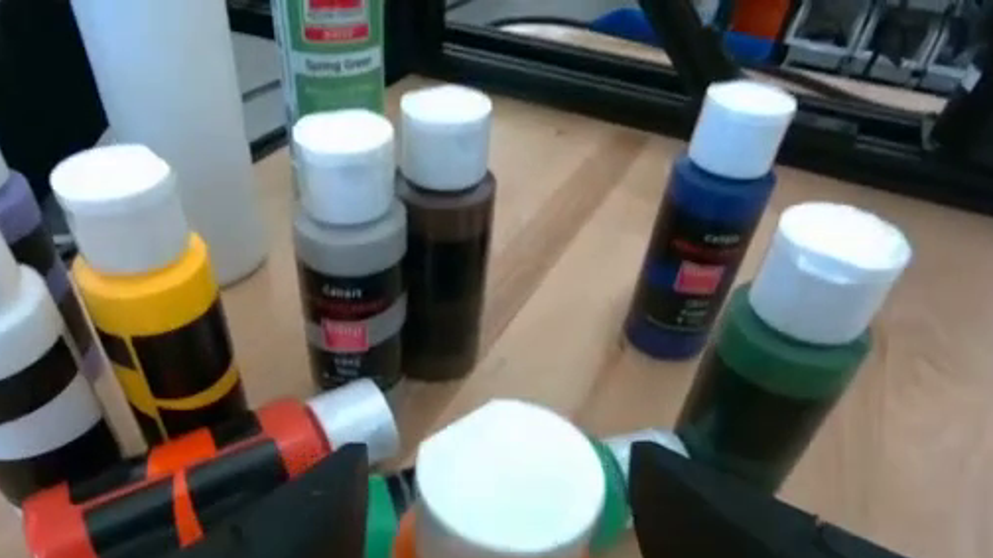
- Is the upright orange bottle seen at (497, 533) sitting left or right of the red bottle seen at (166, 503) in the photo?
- Right
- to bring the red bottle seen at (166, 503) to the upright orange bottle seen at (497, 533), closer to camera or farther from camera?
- Closer
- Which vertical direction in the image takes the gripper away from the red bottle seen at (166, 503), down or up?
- Up
